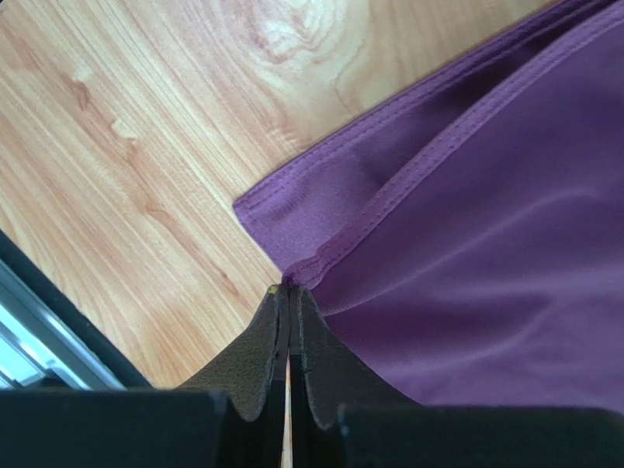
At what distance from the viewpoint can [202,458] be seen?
0.03 meters

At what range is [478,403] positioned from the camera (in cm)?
25.2

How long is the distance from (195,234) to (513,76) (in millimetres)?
142

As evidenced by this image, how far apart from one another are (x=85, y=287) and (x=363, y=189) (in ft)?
0.50

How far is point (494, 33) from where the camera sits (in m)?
0.17

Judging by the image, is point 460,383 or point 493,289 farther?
point 460,383

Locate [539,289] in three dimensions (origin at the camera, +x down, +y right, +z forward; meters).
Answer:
(0.023, 0.093, 0.209)

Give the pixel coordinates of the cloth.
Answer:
[547,241]

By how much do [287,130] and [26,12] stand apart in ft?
0.35

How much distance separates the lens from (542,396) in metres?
0.24

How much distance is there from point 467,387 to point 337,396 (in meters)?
0.19

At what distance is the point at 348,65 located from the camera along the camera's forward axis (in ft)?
0.59

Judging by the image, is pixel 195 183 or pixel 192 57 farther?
pixel 195 183

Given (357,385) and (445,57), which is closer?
(357,385)

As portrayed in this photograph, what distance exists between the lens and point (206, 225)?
0.22 m

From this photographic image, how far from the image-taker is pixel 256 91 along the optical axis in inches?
7.45

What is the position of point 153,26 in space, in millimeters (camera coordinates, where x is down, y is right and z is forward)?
(-76, -58, 182)

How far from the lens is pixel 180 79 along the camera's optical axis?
190 millimetres
